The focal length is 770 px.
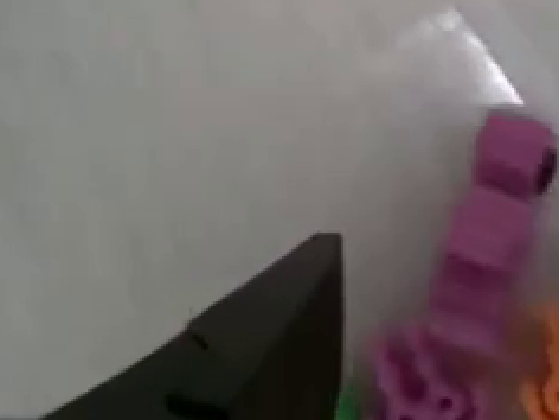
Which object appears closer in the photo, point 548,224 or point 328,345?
point 328,345

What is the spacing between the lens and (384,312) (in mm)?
132

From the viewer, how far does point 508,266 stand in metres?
0.119

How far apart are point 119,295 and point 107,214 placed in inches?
0.56

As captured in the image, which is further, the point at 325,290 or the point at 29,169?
the point at 29,169

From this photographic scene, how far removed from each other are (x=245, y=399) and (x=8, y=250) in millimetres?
93

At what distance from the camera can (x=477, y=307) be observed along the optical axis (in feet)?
0.389

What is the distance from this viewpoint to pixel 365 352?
0.132 meters

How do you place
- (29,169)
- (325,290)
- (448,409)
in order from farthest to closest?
(29,169)
(448,409)
(325,290)

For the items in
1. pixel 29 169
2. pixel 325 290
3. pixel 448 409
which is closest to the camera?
pixel 325 290

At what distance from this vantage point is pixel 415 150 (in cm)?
13.1

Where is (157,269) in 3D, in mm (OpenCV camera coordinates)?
(-21, 10, 141)

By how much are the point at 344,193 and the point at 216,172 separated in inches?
0.91

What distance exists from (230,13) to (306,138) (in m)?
0.027

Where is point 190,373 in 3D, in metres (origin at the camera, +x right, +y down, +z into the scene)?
(-0.007, 0.014, 0.069)

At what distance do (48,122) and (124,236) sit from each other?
0.025 m

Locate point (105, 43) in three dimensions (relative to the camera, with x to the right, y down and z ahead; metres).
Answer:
(-0.031, -0.030, 0.143)

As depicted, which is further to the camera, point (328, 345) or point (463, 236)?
point (463, 236)

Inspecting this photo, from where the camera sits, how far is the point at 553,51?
12.7 centimetres

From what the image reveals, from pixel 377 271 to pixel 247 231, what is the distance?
2.4 cm

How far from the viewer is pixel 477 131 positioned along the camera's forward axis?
12.9 cm

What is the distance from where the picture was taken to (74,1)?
145 millimetres

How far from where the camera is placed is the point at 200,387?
6.7 centimetres
